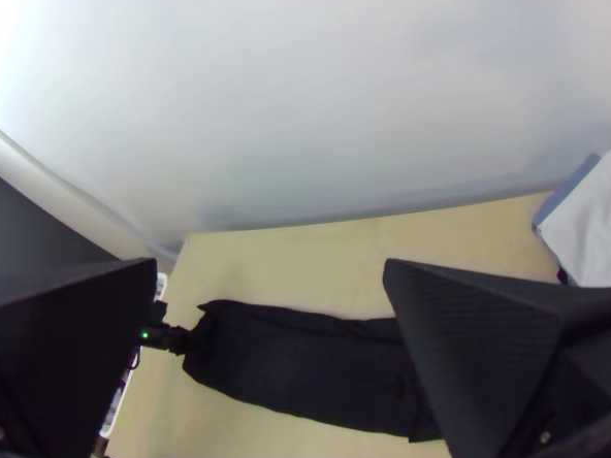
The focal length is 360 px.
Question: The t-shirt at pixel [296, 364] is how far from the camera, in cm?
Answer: 57.4 centimeters

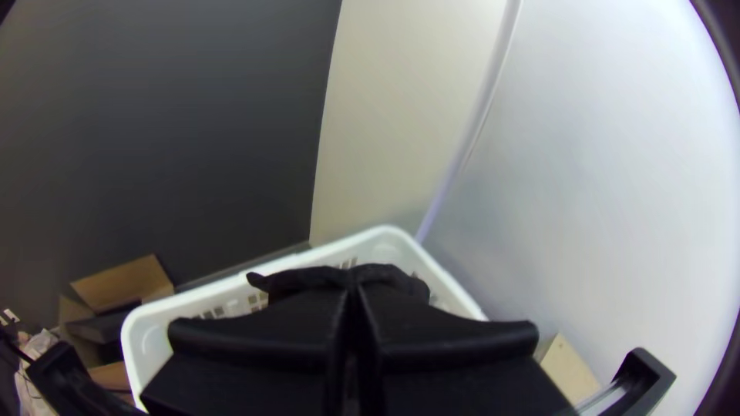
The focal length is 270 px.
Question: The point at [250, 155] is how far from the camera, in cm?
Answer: 89.2 centimeters

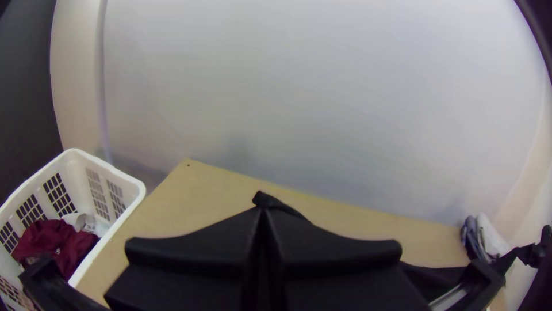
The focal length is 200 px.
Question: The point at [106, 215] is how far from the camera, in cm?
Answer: 49.9 centimeters

